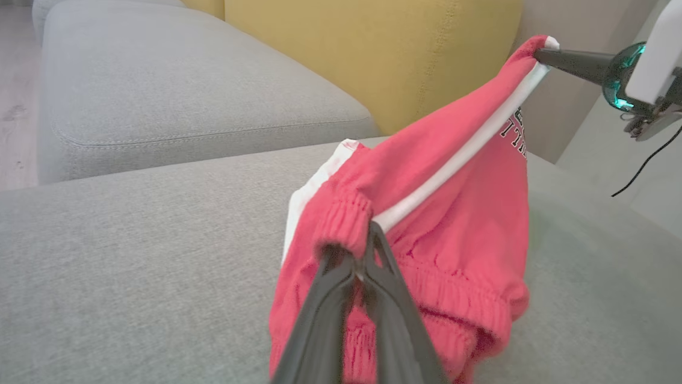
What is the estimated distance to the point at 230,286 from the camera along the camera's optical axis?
0.580 feet

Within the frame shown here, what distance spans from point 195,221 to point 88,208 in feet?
0.266

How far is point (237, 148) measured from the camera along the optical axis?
46.5 cm

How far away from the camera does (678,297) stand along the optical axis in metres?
0.259

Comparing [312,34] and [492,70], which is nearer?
[492,70]

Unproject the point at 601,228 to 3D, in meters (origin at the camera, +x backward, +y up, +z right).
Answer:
(-0.331, -0.044, 0.318)

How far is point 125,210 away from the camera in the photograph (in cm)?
22.3

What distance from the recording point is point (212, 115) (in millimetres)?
459

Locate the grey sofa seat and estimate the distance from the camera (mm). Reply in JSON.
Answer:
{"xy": [123, 280], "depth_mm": 170}

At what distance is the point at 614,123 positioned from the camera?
76.7cm

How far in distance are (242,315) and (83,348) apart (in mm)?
73

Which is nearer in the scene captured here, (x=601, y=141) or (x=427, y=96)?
(x=427, y=96)

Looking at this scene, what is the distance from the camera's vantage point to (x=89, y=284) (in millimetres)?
165

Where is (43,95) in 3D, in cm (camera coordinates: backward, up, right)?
(-46.3, 14.9, -45.8)

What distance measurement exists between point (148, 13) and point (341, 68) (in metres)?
0.613

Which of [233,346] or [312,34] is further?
[312,34]

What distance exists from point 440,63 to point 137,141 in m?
0.541

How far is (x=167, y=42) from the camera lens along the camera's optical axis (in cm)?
65.5

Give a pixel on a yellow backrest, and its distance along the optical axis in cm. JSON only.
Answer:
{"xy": [365, 40], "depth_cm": 68.9}
